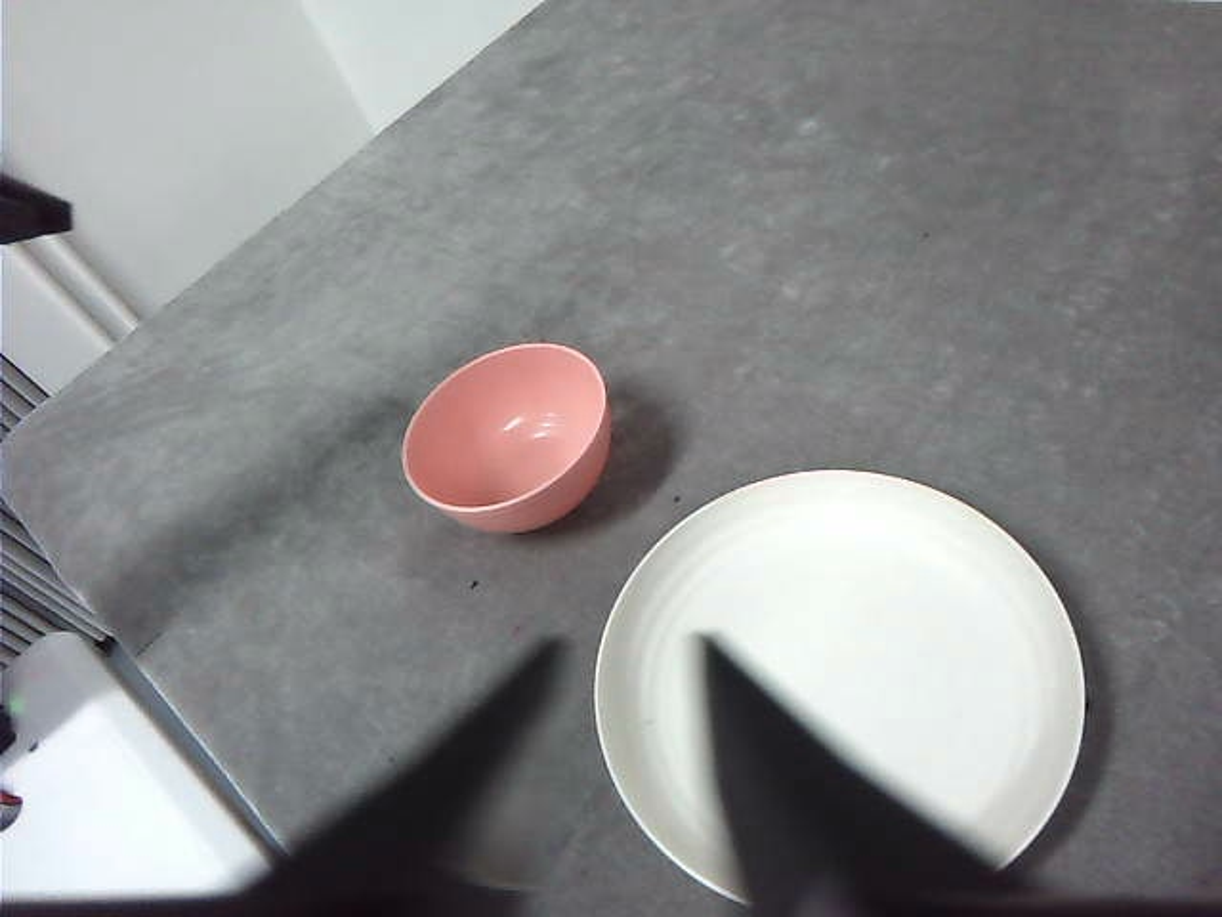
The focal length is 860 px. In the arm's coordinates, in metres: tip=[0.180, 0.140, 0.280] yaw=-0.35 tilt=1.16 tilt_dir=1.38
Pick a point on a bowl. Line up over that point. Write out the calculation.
Bowl: pixel (508, 438)
Going straight down, the gripper lands: below the image
Offset right in the image ≈ -0.156 m
Offset up in the image ≈ 0.309 m
Image right, in the arm's axes = (cos(yaw), sin(yaw)) = (cos(-0.35), sin(-0.35)) = (0.939, -0.343)
Image up, in the arm's axes = (-sin(yaw), cos(yaw)) = (0.343, 0.939)
Move = offset right · image right + offset up · image up = -0.156 · (0.939, -0.343) + 0.309 · (0.343, 0.939) = (-0.040, 0.344) m
Goal = tip + move = (0.180, 0.140) + (-0.040, 0.344) = (0.140, 0.484) m
Length of the move = √((-0.040)² + 0.344²) = 0.346 m
Lined up before moving (within 0.02 m)? 0.346 ≥ 0.02, so no
